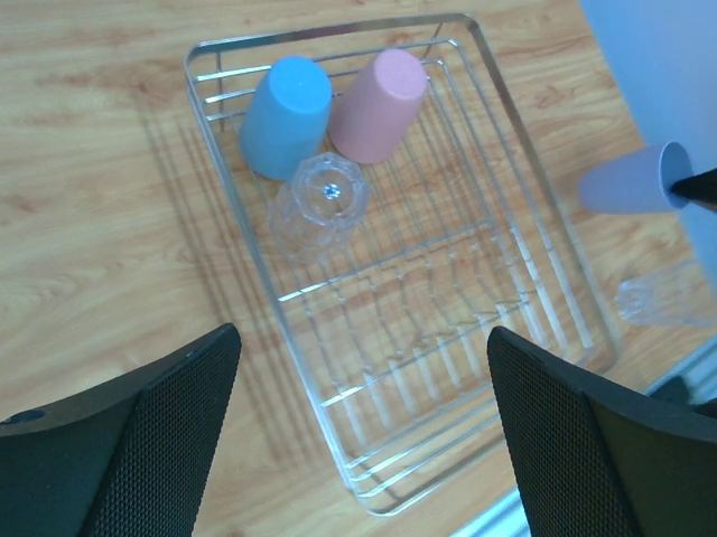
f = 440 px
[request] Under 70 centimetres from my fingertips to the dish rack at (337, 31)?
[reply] yes
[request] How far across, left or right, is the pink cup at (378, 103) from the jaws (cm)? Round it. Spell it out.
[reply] right by one centimetre
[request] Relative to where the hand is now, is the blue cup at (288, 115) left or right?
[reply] left
